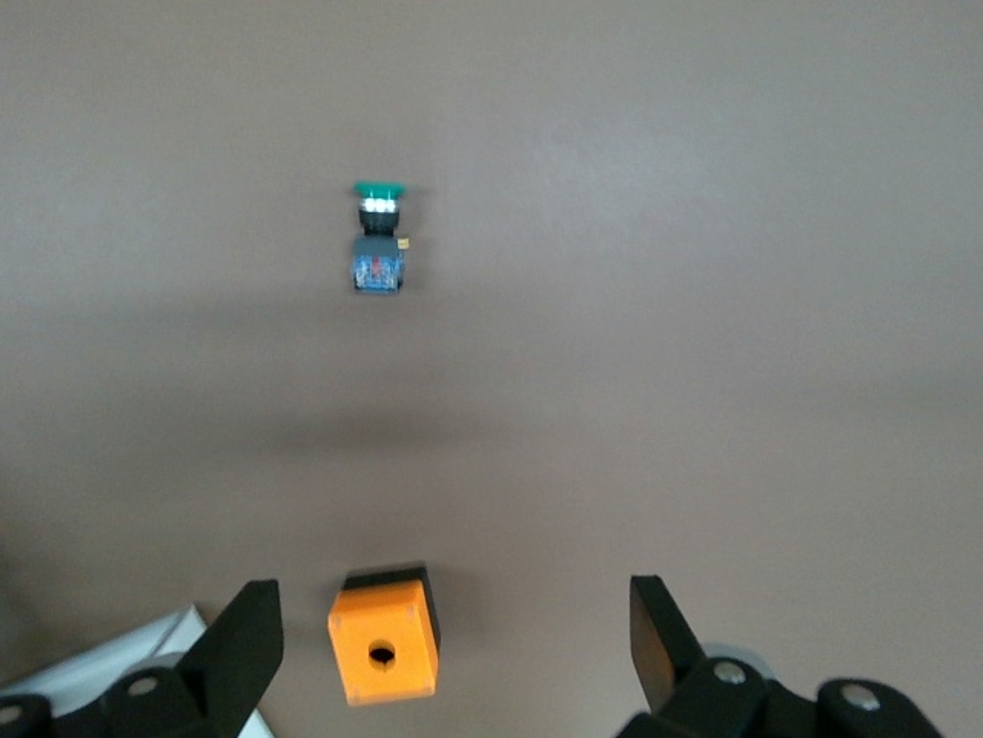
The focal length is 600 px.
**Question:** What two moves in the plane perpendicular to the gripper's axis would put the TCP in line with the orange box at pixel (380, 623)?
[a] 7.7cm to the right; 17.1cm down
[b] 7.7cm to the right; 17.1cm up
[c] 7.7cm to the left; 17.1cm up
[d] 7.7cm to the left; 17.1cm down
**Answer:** d

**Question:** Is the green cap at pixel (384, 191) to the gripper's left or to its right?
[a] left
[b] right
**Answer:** a

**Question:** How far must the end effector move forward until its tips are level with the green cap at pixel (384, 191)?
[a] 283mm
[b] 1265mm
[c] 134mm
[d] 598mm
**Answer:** a

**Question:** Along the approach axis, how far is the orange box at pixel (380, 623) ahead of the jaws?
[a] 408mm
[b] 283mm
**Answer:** b

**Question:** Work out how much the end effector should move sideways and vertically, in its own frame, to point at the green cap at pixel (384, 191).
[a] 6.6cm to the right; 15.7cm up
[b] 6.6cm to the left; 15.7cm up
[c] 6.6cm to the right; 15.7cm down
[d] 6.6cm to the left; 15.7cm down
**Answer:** b

